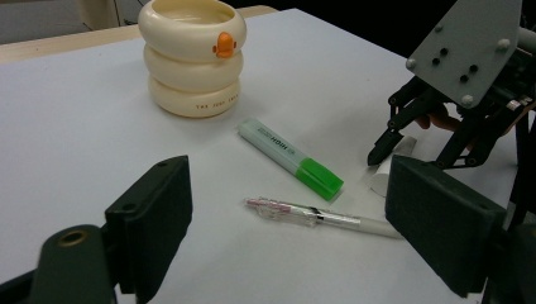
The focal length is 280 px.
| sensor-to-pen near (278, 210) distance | 23 centimetres |
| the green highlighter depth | 25 centimetres |
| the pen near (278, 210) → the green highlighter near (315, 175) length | 5 centimetres |
